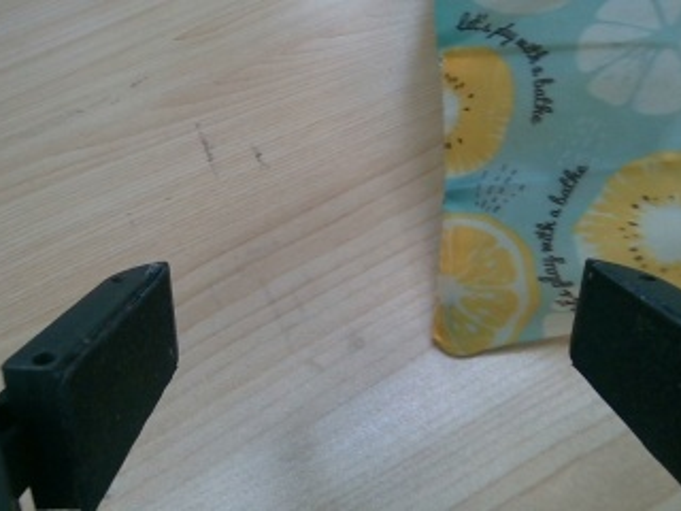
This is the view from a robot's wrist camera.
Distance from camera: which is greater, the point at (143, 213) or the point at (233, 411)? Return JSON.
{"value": "point at (143, 213)"}

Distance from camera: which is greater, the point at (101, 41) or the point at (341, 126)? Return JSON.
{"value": "point at (101, 41)"}

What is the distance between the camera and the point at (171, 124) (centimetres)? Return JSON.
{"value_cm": 23.1}

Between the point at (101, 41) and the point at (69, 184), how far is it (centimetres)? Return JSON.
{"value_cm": 11.9}

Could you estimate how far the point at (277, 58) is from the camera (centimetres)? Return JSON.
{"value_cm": 24.8}

